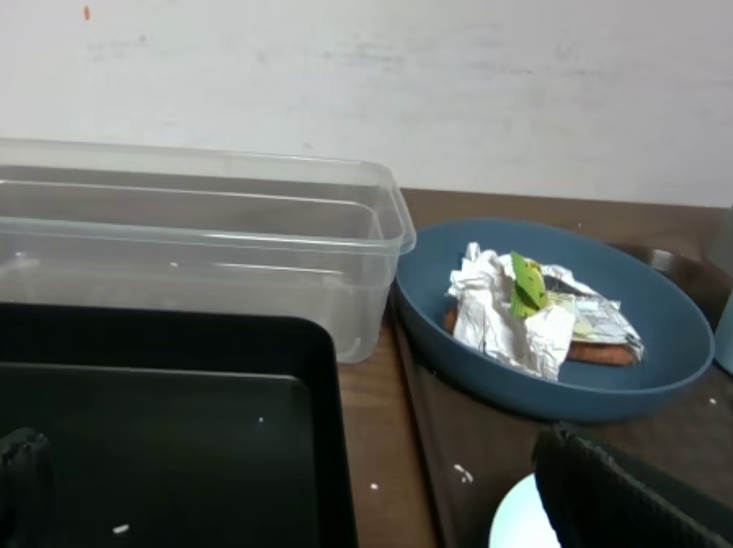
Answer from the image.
The side offset from the fingertips to the large dark brown serving tray at x=696, y=437 works out to 24.3 cm to the right.
Distance from the claw tips to the bowl at x=598, y=393 is estimated at 25.1 cm.
Ignoring sideways offset, the large dark brown serving tray at x=696, y=437 is ahead of the fingertips along the tool axis by 16.8 cm.
